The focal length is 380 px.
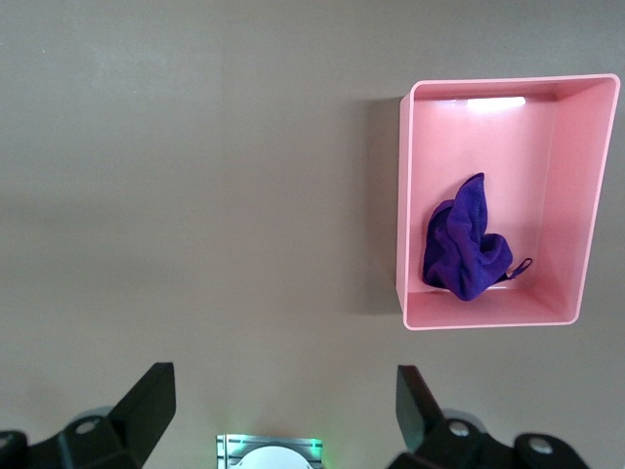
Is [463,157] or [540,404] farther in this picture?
[540,404]

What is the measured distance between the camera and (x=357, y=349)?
637mm

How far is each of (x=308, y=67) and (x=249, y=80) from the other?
0.271ft

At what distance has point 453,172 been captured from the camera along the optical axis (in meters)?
0.552

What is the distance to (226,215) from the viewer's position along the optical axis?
57.3cm

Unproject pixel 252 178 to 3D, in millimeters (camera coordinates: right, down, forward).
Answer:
(-92, -85, 558)

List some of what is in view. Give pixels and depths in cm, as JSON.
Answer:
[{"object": "purple cloth", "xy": [464, 245], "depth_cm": 51.0}, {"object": "pink bin", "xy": [575, 195], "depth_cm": 49.7}]

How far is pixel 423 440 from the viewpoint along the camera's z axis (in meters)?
0.108

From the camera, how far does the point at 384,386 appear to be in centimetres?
65.8

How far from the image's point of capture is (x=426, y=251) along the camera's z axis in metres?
0.582

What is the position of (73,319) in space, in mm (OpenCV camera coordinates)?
(-402, 140, 625)

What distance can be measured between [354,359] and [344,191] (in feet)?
0.946

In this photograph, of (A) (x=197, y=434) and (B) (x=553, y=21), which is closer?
(B) (x=553, y=21)

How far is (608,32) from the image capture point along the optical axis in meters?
0.501

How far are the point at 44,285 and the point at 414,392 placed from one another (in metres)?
0.676

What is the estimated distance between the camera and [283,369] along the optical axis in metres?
0.649

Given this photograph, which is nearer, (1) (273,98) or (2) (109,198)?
(1) (273,98)

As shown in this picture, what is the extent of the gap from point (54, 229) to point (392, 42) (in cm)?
57.2
